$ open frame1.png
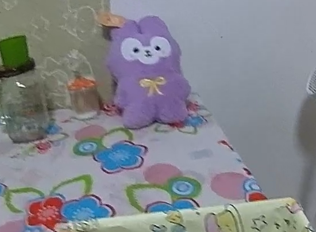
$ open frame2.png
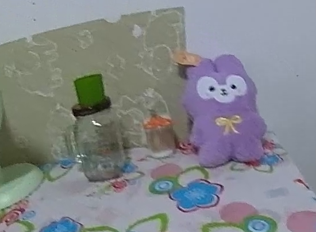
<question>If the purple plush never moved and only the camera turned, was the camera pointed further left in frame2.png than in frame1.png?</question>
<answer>yes</answer>
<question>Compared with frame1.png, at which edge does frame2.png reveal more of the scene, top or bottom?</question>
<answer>top</answer>
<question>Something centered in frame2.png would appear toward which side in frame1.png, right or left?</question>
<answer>left</answer>
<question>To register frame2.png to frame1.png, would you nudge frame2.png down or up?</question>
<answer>up</answer>
